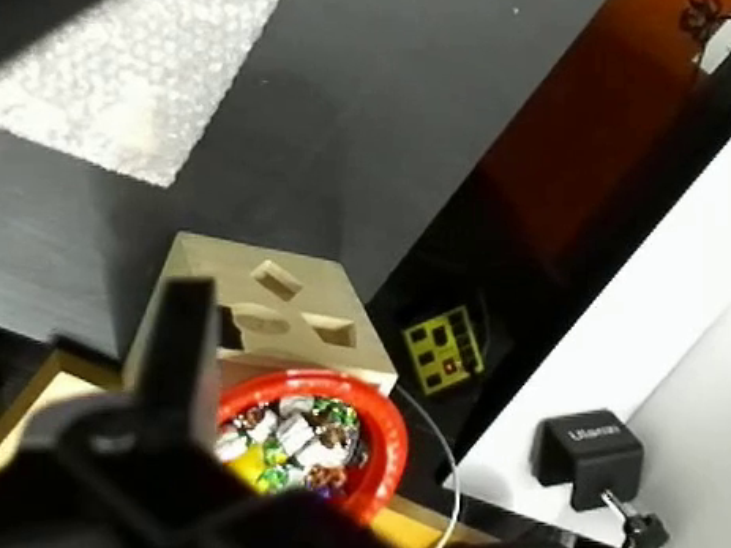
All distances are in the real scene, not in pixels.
What distance is there between pixel (356, 90) and pixel (333, 172)? Reply in plain English.
Answer: Pixel (356, 90) and pixel (333, 172) are 7.0 centimetres apart.
Would pixel (476, 261) be farther from the viewpoint than pixel (695, 248)? (yes/no)
Answer: yes
How far from the camera would you say pixel (356, 90) is? Reply in plain English.
Answer: Judging by eye, pixel (356, 90) is 84.7 centimetres from the camera.
What's the depth of pixel (477, 70) in this frame? Reply in plain English.
Answer: Pixel (477, 70) lies at roughly 87.1 centimetres from the camera.
What's the z-distance of pixel (333, 172) from the camera? Reply in plain English.
Answer: The distance from the camera to pixel (333, 172) is 88.2 centimetres.
Camera-to-pixel (558, 386) range? Reply in plain English.
Answer: Judging by eye, pixel (558, 386) is 123.8 centimetres from the camera.
Could you estimate how far pixel (466, 0) is from the camera? Reply in plain English.
Answer: Measured from the camera, pixel (466, 0) is 83.3 centimetres away.
